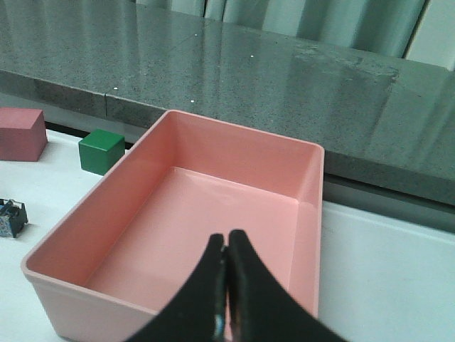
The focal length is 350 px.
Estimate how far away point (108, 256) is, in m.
0.412
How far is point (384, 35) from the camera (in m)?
1.028
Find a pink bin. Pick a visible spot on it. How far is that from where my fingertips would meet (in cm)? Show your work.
Where the fingertips would meet: at (234, 259), depth ≈ 11.7 cm
Pink bin: at (200, 176), depth ≈ 56.7 cm
Forward = object depth - fingertip depth = 56.7 - 11.7 = 45.0 cm
Right of the fingertips ≈ -4.4 cm
Down from the fingertips ≈ -1.0 cm
Distance = √(forward² + right² + down²) = √(45.0² + (-4.4)² + (-1.0)²) = 45.2 cm
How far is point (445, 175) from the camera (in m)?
0.502
